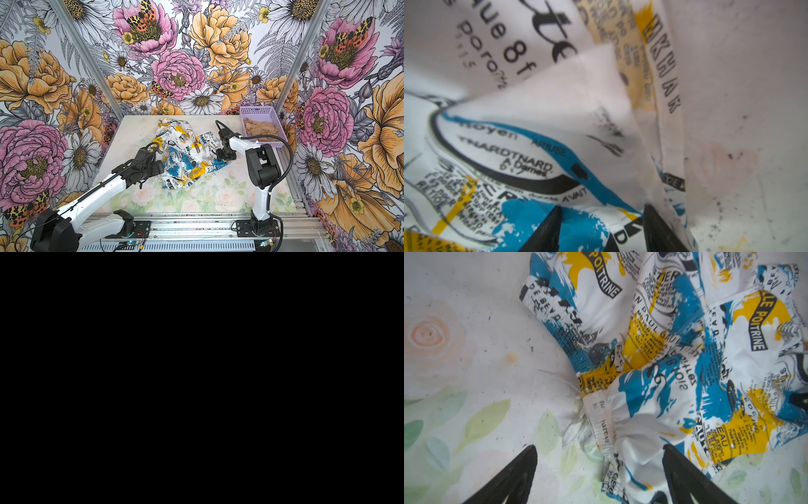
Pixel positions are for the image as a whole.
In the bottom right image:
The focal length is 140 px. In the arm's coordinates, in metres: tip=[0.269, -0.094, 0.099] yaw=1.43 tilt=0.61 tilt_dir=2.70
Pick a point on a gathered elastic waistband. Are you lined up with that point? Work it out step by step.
Gathered elastic waistband: at (601, 426)
Where the gripper would land if lowered vertically: (585, 425)
Gap right in the image ≈ 0.012 m
Gap up in the image ≈ 0.006 m
Image right, in the arm's axes = (cos(yaw), sin(yaw)) = (cos(1.43), sin(1.43)) = (0.140, 0.990)
Image up, in the arm's axes = (-sin(yaw), cos(yaw)) = (-0.990, 0.140)
Move = gap right × image right + gap up × image up = 0.012 × (0.140, 0.990) + 0.006 × (-0.990, 0.140) = (-0.004, 0.013) m
Target = tip + move = (0.269, -0.094) + (-0.004, 0.013) = (0.265, -0.081) m
Length of the move = √((-0.004)² + 0.013²) = 0.014 m
Lined up (within 0.02 m)? 0.014 < 0.02, so yes
